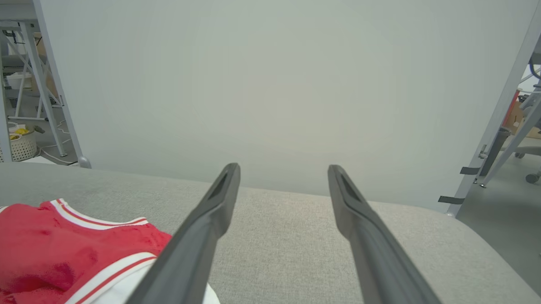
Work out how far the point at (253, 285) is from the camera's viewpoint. 24.4 cm.
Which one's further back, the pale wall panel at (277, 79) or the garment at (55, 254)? The pale wall panel.
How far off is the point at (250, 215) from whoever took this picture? 35.7 cm.
